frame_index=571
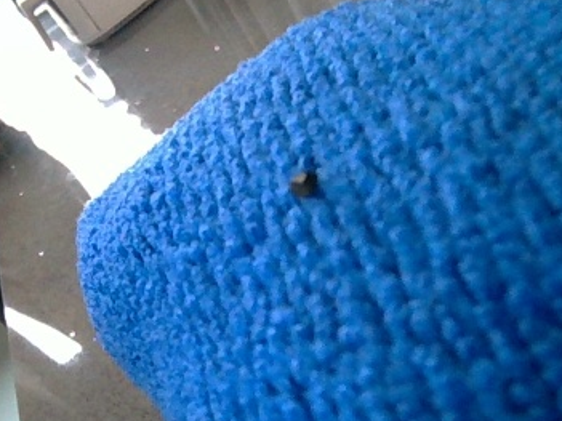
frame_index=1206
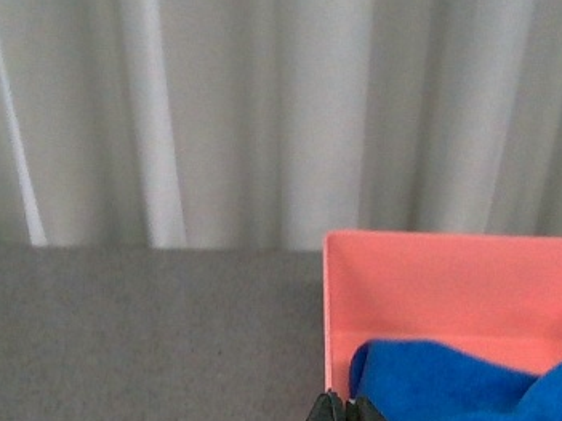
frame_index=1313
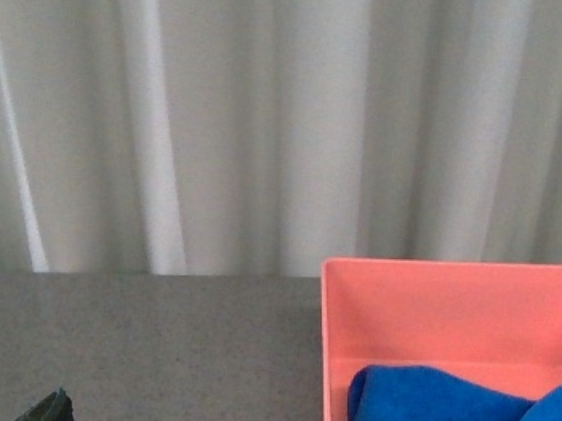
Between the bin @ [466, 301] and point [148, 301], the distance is 0.337 m.
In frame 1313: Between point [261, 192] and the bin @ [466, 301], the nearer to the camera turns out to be the bin @ [466, 301].
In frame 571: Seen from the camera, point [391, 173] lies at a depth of 0.068 m.
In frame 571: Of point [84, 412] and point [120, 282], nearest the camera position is point [120, 282].
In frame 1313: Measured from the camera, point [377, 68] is 0.652 m away.
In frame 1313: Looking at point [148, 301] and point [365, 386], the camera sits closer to point [365, 386].
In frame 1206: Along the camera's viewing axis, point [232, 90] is 0.677 m out.
